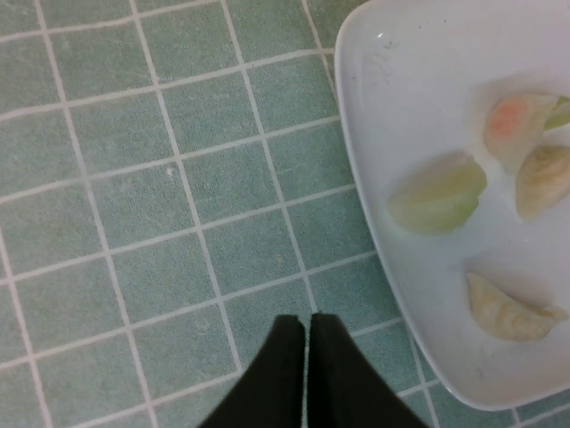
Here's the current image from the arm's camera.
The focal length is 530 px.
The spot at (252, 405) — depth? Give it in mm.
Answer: 79
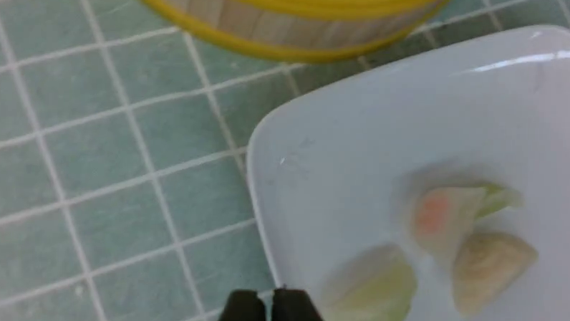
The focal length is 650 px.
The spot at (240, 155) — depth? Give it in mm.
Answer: 352
